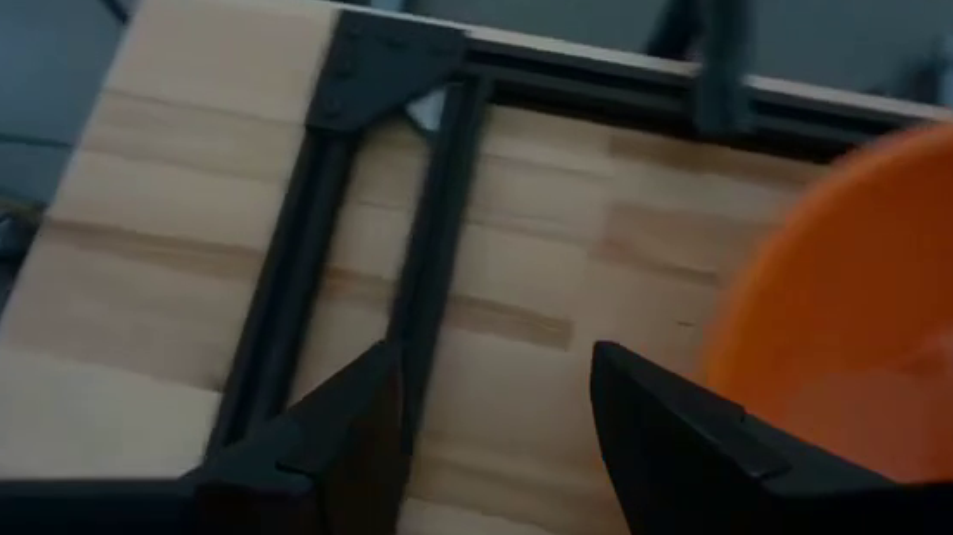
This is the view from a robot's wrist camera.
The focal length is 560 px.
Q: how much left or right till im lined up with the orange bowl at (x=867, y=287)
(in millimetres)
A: 129 millimetres to the right
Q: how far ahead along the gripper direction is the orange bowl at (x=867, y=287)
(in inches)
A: 3.2 inches
